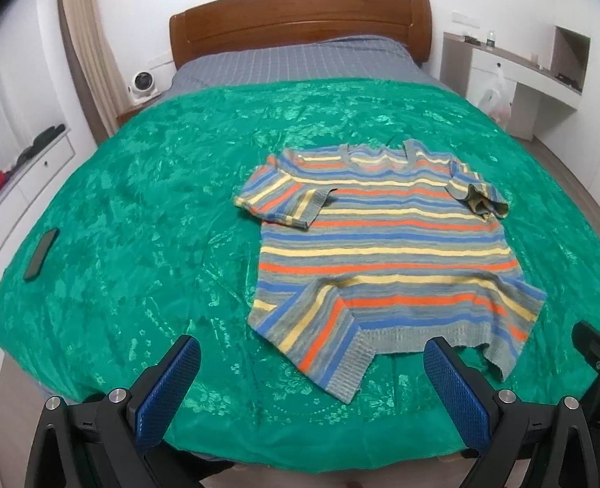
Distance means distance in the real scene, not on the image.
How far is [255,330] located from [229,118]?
0.669 meters

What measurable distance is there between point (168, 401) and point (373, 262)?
265 millimetres

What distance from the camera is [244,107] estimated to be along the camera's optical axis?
77.6 cm

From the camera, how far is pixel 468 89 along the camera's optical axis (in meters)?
1.230

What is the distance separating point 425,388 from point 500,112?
185.5cm

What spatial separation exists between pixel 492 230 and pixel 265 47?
1720mm

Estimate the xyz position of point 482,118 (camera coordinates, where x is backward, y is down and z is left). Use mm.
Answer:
(-625, -406, -561)

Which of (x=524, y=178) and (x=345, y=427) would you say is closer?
(x=345, y=427)

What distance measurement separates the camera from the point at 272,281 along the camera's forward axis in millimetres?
298

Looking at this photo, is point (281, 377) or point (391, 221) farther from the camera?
point (391, 221)

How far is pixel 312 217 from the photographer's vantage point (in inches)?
14.44

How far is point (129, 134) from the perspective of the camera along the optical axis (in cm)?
76.4

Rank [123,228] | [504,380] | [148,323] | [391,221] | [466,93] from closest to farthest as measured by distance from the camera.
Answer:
1. [504,380]
2. [148,323]
3. [391,221]
4. [123,228]
5. [466,93]

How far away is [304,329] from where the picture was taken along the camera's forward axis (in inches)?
9.89

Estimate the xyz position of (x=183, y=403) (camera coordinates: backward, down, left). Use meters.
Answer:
(-0.224, 0.163, 0.125)

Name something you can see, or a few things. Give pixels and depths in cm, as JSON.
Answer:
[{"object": "green satin bedspread", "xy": [141, 217], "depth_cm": 41.9}]

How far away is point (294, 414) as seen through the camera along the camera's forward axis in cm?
21.6

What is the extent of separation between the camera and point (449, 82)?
143.3 cm
